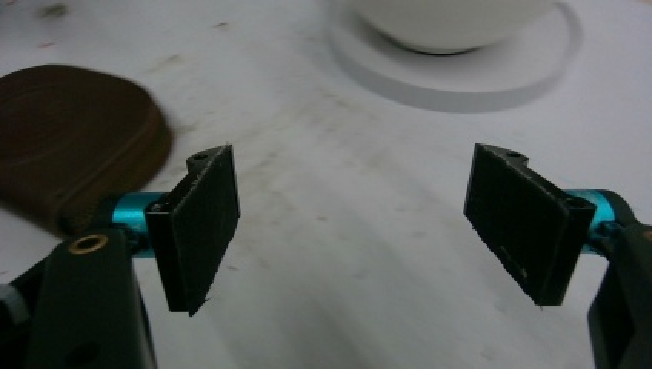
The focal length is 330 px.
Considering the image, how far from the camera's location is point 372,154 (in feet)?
0.583

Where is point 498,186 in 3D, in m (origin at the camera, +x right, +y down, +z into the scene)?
(0.049, 0.000, 0.094)

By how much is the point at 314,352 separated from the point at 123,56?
24.5 centimetres

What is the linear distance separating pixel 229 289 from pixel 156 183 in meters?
0.073

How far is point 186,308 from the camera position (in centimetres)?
7.9

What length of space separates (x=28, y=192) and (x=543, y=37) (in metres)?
0.293

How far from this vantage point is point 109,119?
0.533ft

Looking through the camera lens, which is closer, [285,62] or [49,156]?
[49,156]

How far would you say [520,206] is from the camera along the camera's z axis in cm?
8.6

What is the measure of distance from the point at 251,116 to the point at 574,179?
0.574ft

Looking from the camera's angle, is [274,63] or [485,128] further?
[274,63]

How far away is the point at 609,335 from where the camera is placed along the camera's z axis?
0.064 metres

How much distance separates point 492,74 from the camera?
0.193m

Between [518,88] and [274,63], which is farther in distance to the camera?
[274,63]

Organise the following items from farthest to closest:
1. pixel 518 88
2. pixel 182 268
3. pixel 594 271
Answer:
pixel 518 88, pixel 594 271, pixel 182 268

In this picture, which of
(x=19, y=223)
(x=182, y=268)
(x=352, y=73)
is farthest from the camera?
(x=352, y=73)

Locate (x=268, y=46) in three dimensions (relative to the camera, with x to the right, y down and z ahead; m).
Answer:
(-0.040, -0.100, 0.240)

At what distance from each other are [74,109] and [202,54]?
0.099 metres

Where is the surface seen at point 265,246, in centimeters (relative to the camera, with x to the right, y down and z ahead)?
(-2.7, 2.7, 14.9)

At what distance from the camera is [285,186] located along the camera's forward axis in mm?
168

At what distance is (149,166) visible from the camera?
6.67 inches

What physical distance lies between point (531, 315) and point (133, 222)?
0.141 meters

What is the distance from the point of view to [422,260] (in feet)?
0.468
